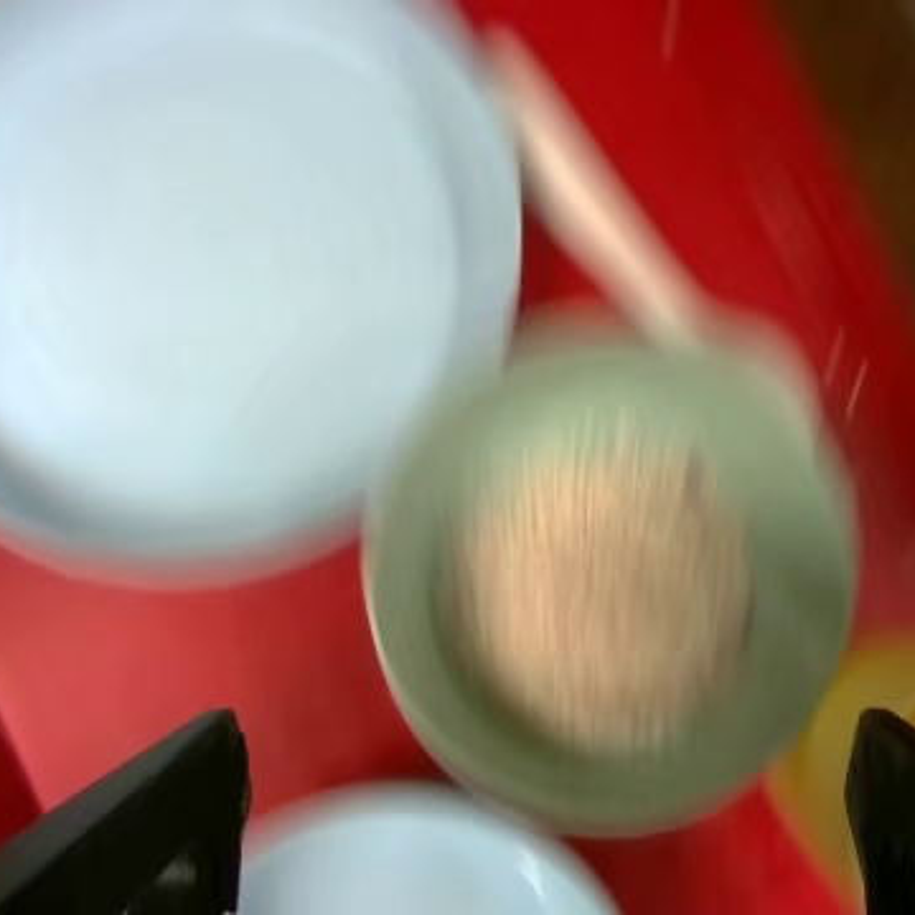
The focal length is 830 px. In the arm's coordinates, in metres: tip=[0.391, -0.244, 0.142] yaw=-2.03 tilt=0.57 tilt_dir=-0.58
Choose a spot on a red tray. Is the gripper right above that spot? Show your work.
Red tray: pixel (41, 669)
Going straight down, the gripper lands at: (514, 634)
Gap right in the image ≈ -0.131 m
Gap up in the image ≈ -0.012 m
Image right, in the arm's axes = (cos(yaw), sin(yaw)) = (cos(-2.03), sin(-2.03)) = (-0.443, -0.896)
Image up, in the arm's axes = (-sin(yaw), cos(yaw)) = (0.896, -0.443)
Move = gap right · image right + gap up · image up = -0.131 · (-0.443, -0.896) + (-0.012) · (0.896, -0.443) = (0.047, 0.123) m
Goal = tip + move = (0.391, -0.244) + (0.047, 0.123) = (0.438, -0.121) m
Length of the move = √(0.047² + 0.123²) = 0.132 m
Lined up (within 0.02 m)? 0.132 ≥ 0.02, so no
